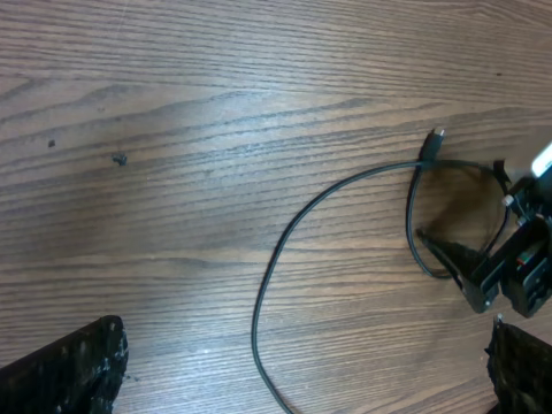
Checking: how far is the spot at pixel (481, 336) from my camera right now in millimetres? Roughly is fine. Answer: About 373 mm
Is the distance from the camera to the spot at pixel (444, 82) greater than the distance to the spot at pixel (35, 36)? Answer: Yep
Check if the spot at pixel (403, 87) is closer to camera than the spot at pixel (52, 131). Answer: Nope
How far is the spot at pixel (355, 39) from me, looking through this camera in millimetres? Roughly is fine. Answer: About 301 mm
